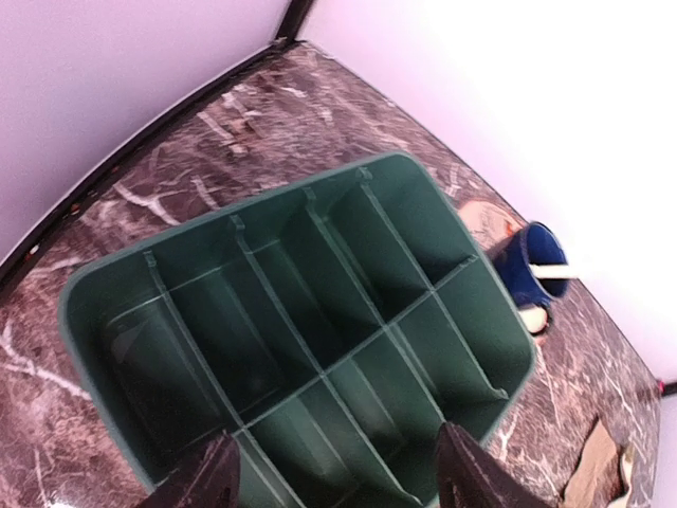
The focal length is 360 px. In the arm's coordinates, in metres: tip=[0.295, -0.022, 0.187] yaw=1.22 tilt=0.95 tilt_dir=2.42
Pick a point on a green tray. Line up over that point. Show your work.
Green tray: pixel (325, 318)
Where the gripper would land: (222, 424)
Offset right in the picture ≈ 0.081 m
Offset up in the picture ≈ 0.091 m
Picture right, in the arm's axes = (cos(yaw), sin(yaw)) = (cos(1.22), sin(1.22)) = (0.344, 0.939)
Picture up, in the arm's axes = (-sin(yaw), cos(yaw)) = (-0.939, 0.344)
Move = offset right × picture right + offset up × picture up = 0.081 × (0.344, 0.939) + 0.091 × (-0.939, 0.344) = (-0.058, 0.107) m
Target = tip + move = (0.295, -0.022) + (-0.058, 0.107) = (0.237, 0.085) m
Length of the move = √((-0.058)² + 0.107²) = 0.122 m
Lined up to begin with (within 0.02 m)? 0.122 ≥ 0.02, so no
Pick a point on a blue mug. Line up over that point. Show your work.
Blue mug: pixel (518, 249)
Where the gripper would land: (222, 424)
Offset right in the picture ≈ 0.251 m
Offset up in the picture ≈ 0.152 m
Picture right, in the arm's axes = (cos(yaw), sin(yaw)) = (cos(1.22), sin(1.22)) = (0.344, 0.939)
Picture up, in the arm's axes = (-sin(yaw), cos(yaw)) = (-0.939, 0.344)
Move = offset right × picture right + offset up × picture up = 0.251 × (0.344, 0.939) + 0.152 × (-0.939, 0.344) = (-0.056, 0.288) m
Target = tip + move = (0.295, -0.022) + (-0.056, 0.288) = (0.239, 0.266) m
Length of the move = √((-0.056)² + 0.288²) = 0.293 m
Lined up to begin with (within 0.02 m)? 0.293 ≥ 0.02, so no
